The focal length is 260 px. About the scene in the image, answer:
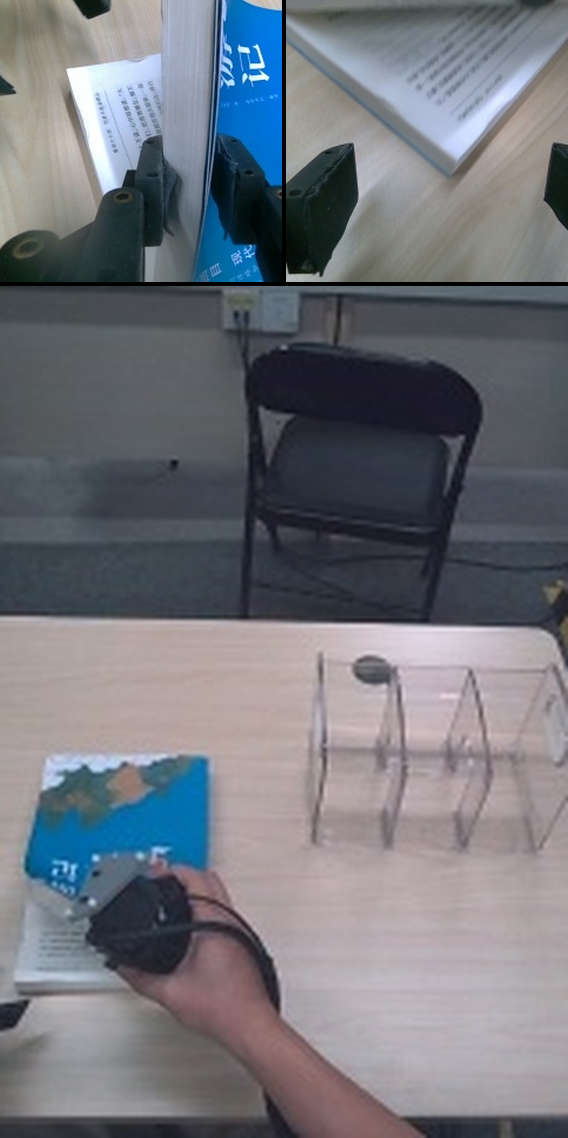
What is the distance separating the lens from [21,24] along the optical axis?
191 millimetres

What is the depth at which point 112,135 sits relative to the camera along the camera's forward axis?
16.2 centimetres

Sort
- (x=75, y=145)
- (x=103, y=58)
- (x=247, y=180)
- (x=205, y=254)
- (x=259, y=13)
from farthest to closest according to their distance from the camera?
1. (x=259, y=13)
2. (x=103, y=58)
3. (x=75, y=145)
4. (x=205, y=254)
5. (x=247, y=180)

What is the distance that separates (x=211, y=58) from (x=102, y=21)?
157mm

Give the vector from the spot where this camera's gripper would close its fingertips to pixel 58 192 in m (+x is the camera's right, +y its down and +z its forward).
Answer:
(-0.066, 0.022, 0.037)

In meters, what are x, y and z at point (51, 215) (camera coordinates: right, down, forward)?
(-0.048, 0.040, 0.143)

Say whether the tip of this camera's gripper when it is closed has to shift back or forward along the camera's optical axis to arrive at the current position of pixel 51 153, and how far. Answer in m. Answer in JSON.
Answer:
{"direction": "forward", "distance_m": 0.046}

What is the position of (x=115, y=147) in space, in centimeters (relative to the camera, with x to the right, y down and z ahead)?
(-1.5, 0.4, 16.0)

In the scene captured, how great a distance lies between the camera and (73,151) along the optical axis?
0.158 meters

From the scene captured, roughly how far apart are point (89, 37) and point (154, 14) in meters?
0.059

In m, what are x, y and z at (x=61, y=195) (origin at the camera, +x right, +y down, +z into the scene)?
(-0.044, 0.030, 0.148)

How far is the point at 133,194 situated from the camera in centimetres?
7.0

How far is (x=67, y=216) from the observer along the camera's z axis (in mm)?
143

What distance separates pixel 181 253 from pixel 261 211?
0.034m

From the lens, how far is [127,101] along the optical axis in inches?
6.64

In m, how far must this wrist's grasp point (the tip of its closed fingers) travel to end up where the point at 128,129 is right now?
0.062

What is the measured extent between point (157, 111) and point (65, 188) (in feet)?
0.243

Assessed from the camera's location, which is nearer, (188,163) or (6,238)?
(188,163)

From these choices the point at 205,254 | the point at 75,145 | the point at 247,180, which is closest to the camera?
the point at 247,180

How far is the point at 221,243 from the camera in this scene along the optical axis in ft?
0.421

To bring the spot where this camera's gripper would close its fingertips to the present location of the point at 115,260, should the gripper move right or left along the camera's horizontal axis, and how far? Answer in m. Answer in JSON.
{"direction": "left", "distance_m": 0.025}

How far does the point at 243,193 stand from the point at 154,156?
3.1 cm

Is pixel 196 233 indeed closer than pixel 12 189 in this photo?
Yes

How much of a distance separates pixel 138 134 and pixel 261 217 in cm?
10.4

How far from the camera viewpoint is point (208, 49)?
6.9cm

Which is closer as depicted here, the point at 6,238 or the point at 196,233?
the point at 196,233

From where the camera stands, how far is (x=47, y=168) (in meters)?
0.153
